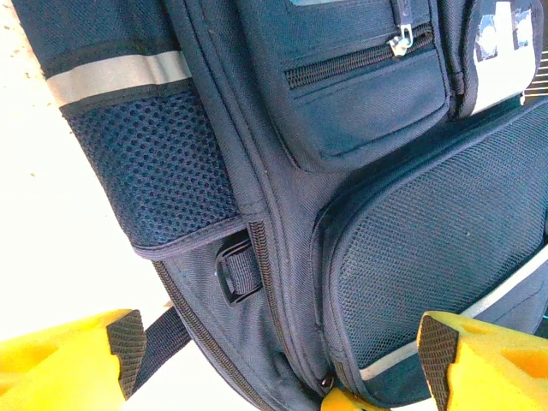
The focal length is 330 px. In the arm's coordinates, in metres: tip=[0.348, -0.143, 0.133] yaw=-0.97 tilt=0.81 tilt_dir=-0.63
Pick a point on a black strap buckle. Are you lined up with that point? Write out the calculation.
Black strap buckle: pixel (235, 270)
Spot straight below the gripper: (169, 262)
Error right in the picture: about 0.027 m
Error up in the picture: about -0.009 m
Picture right, in the arm's axes = (cos(yaw), sin(yaw)) = (cos(-0.97), sin(-0.97)) = (0.565, -0.825)
Picture up, in the arm's axes = (-sin(yaw), cos(yaw)) = (0.825, 0.565)
Move = error right * picture right + error up * picture up = 0.027 * (0.565, -0.825) + (-0.009) * (0.825, 0.565) = (0.008, -0.027) m
Target = tip + move = (0.348, -0.143) + (0.008, -0.027) = (0.356, -0.170) m
Distance to move = sqrt(0.008^2 + (-0.027)^2) = 0.028 m
Lined up (within 0.02 m)? 0.028 >= 0.02, so no
